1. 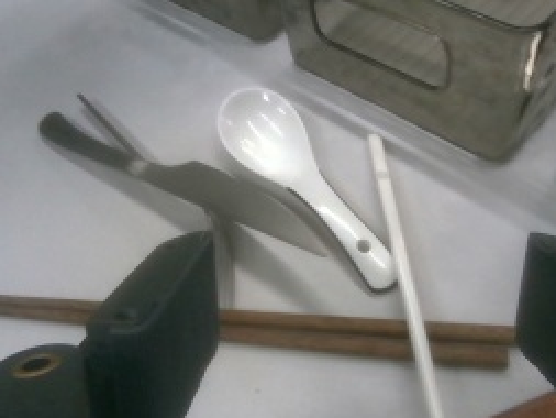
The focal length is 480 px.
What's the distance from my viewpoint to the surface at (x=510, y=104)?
Approximately 198 mm.
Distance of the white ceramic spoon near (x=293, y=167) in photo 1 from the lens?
Approximately 241 mm.
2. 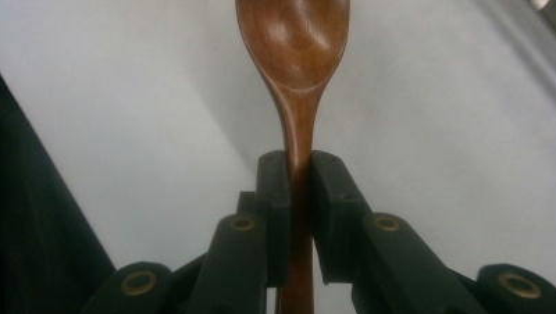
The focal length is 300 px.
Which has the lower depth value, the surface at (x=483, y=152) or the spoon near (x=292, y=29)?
The spoon near (x=292, y=29).
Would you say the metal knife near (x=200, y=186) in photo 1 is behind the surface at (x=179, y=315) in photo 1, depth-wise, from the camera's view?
Yes.
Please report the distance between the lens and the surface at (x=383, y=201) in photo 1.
Approximately 219 mm.
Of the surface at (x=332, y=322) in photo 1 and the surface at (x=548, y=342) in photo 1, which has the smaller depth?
The surface at (x=548, y=342) in photo 1.
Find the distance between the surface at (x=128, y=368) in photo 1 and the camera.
Approximately 67 mm.
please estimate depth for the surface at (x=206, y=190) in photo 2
Approximately 151 mm.
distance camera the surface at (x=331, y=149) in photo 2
Approximately 157 mm.
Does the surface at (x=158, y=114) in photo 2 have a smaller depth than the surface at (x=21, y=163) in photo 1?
Yes.
